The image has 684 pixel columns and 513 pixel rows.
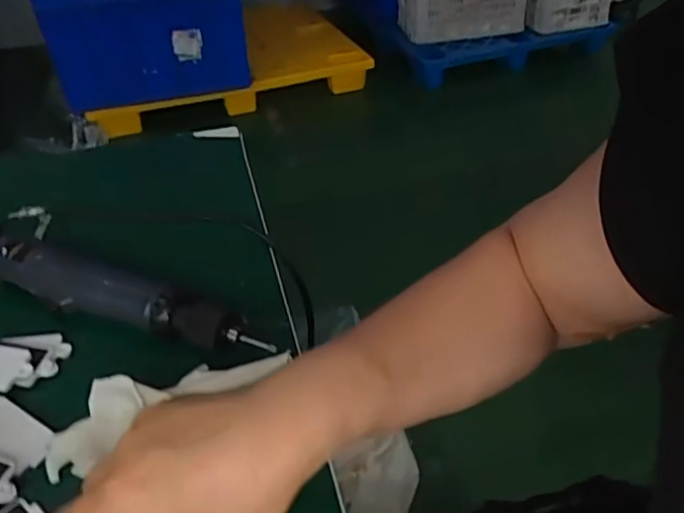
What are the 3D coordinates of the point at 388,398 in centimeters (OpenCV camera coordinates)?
(2.4, 7.3, 30.1)

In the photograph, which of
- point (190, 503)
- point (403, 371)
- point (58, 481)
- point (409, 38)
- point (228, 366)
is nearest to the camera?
point (190, 503)

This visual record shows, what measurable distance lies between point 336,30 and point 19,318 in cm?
247.6

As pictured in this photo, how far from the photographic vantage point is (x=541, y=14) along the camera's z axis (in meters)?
2.423

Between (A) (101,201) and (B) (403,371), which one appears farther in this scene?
(A) (101,201)

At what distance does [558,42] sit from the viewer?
2447 mm

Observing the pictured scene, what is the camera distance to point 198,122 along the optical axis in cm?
224.0

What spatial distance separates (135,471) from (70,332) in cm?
22.1

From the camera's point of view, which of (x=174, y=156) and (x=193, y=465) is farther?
(x=174, y=156)

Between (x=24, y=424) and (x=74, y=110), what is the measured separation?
1997 mm

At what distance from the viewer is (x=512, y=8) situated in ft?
7.988

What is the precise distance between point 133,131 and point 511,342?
6.626ft

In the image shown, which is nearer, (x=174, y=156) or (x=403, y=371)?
(x=403, y=371)

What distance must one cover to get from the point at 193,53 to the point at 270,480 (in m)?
1.962

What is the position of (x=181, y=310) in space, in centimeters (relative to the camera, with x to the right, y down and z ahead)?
(-11.5, 3.9, 42.7)

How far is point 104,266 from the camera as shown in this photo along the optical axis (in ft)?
1.511

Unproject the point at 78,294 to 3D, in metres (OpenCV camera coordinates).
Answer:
(-0.199, 0.029, 0.451)

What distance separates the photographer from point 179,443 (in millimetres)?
267

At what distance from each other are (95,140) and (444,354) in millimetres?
1972

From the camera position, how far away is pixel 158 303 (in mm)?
430

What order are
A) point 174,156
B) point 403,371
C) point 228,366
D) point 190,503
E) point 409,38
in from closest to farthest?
1. point 190,503
2. point 403,371
3. point 228,366
4. point 174,156
5. point 409,38

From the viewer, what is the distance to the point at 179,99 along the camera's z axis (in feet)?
6.977

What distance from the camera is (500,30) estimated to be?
7.980 ft
